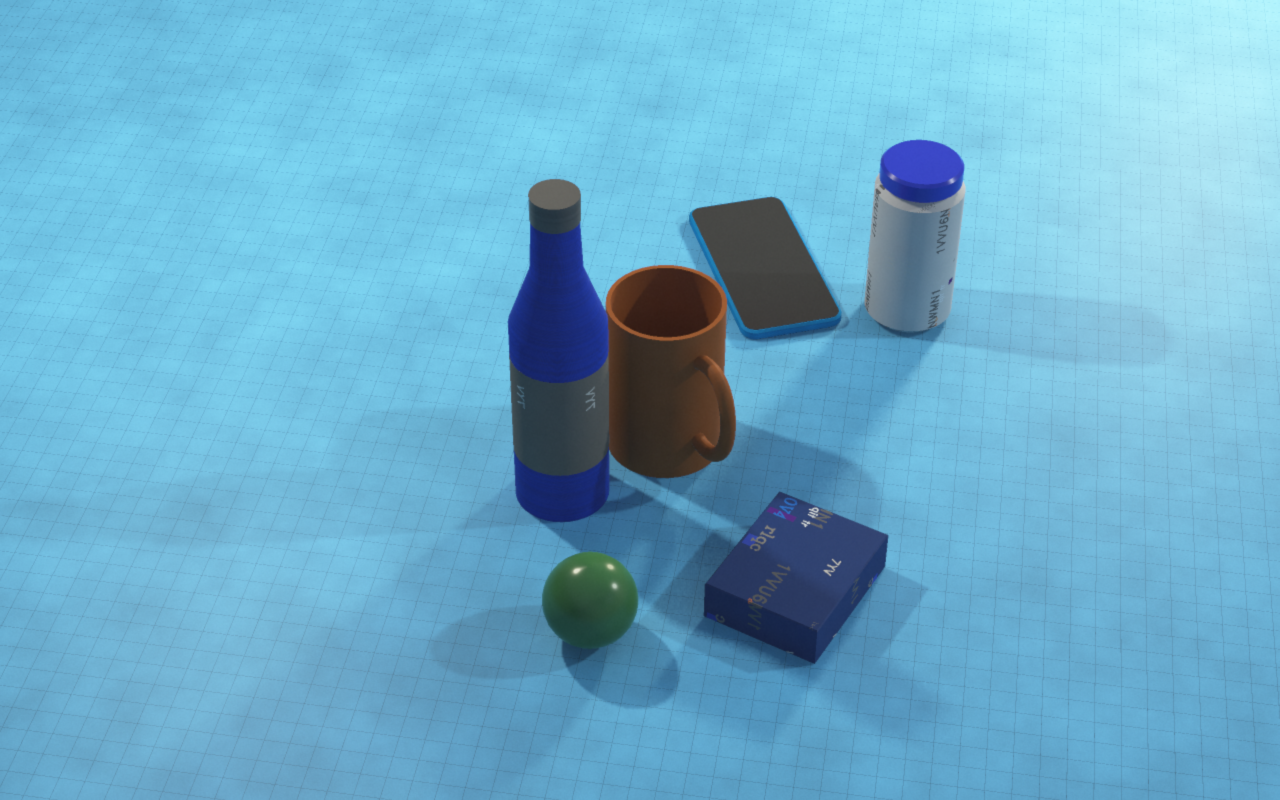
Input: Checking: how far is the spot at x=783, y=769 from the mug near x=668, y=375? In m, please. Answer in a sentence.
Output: As the crow flies, the spot at x=783, y=769 to the mug near x=668, y=375 is 0.26 m.
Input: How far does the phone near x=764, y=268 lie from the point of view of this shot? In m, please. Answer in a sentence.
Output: From where the picture was taken, the phone near x=764, y=268 is about 1.58 m away.
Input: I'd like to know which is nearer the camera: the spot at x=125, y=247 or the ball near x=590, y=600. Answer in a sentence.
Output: Between the spot at x=125, y=247 and the ball near x=590, y=600, the one closer to the camera is the ball near x=590, y=600.
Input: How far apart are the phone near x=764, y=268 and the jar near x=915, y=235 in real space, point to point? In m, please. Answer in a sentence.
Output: From the phone near x=764, y=268 to the jar near x=915, y=235 it is 0.14 m.
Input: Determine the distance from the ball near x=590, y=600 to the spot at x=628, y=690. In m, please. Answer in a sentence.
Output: The estimated distance from the spot at x=628, y=690 to the ball near x=590, y=600 is 0.06 m.
